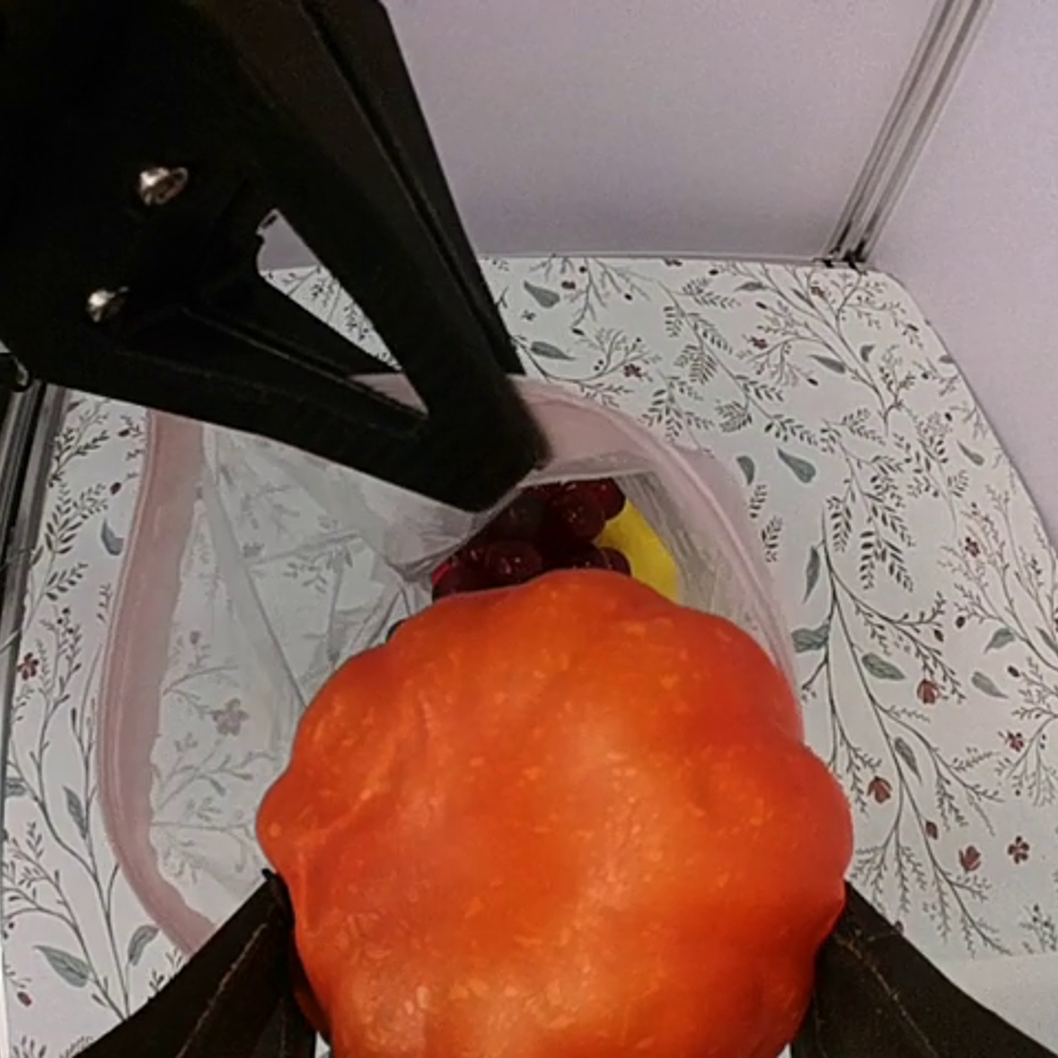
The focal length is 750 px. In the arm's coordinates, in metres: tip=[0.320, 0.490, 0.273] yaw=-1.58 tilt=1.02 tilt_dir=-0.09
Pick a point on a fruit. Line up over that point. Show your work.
Fruit: at (554, 832)
Going straight down, the gripper lands at: (551, 908)
Offset right in the picture ≈ -0.004 m
Offset up in the picture ≈ 0.006 m
Picture right, in the arm's axes = (cos(yaw), sin(yaw)) = (cos(-1.58), sin(-1.58)) = (-0.009, -1.000)
Picture up, in the arm's axes = (-sin(yaw), cos(yaw)) = (1.000, -0.009)
Move = offset right × picture right + offset up × picture up = -0.004 × (-0.009, -1.000) + 0.006 × (1.000, -0.009) = (0.006, 0.004) m
Goal = tip + move = (0.320, 0.490) + (0.006, 0.004) = (0.326, 0.494) m
Distance to move = √(0.006² + 0.004²) = 0.007 m
Already lined up (within 0.02 m)? 0.007 < 0.02, so yes
